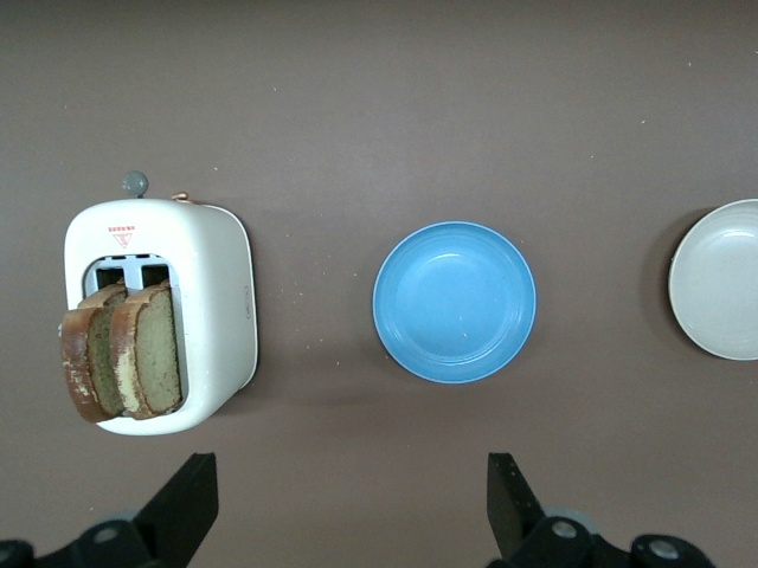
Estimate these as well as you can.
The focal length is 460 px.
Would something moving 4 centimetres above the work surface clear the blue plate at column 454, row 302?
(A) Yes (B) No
A
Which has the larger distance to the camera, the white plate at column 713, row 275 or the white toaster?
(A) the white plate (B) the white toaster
A
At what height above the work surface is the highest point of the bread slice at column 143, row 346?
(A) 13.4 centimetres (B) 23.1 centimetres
B
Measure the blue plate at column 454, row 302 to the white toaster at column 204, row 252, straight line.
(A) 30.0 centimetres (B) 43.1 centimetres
A
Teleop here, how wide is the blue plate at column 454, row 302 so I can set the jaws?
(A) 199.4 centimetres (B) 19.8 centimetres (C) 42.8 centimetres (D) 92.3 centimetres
B
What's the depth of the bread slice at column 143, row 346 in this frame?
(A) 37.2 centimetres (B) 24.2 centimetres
A
